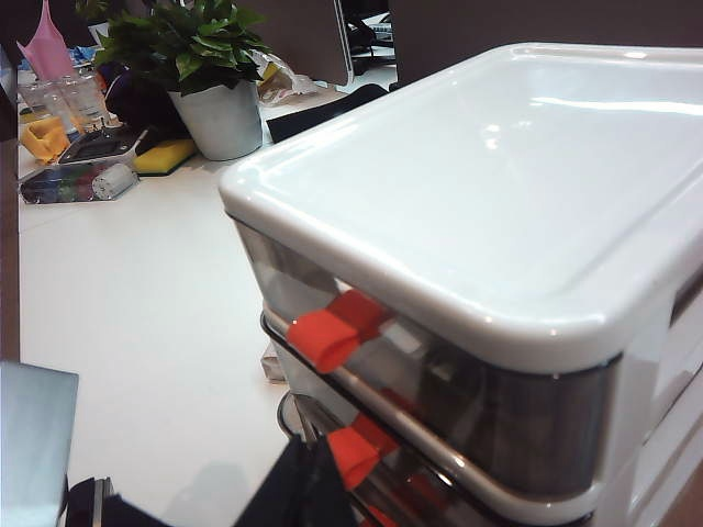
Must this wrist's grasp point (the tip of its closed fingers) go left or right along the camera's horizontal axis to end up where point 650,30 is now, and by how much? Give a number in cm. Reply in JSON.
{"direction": "right", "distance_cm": 29.9}

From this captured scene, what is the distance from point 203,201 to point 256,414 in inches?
17.69

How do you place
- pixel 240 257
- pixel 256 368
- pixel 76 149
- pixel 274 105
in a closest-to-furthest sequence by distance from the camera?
1. pixel 256 368
2. pixel 240 257
3. pixel 76 149
4. pixel 274 105

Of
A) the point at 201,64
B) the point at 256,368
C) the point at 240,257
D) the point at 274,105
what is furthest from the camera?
the point at 274,105

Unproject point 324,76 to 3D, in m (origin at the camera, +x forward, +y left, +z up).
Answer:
(1.122, 0.074, 0.416)

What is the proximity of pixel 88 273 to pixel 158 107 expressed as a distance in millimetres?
425

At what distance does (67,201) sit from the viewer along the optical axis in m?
0.857

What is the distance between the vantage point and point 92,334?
0.531m

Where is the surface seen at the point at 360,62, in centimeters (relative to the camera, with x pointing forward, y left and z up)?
(120.8, -0.7, 48.2)

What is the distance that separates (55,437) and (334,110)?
0.866m

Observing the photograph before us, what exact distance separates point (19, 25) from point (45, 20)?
1.444 meters

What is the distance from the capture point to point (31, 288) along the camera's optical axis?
2.090 feet

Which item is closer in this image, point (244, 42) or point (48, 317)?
point (48, 317)

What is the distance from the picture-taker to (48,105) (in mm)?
1151

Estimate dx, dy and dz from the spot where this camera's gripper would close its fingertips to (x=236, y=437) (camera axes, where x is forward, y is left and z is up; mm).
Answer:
(288, 84, -97)

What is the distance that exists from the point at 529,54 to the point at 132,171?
0.810 m

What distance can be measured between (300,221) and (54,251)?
0.717 m

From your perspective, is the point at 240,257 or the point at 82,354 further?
the point at 240,257

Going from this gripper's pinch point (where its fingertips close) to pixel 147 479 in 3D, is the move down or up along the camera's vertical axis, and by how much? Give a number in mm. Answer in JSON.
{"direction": "down", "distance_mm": 122}

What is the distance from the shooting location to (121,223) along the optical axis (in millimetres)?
752

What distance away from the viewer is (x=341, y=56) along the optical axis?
3.417 feet

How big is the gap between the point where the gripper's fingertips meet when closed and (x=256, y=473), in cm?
28.9

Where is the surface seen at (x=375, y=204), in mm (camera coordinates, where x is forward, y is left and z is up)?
(128, -4, 15)

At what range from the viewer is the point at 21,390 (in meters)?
0.130

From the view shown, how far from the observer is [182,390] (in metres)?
0.437

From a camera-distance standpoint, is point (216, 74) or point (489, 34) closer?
point (489, 34)

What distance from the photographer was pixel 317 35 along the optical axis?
1.065 meters
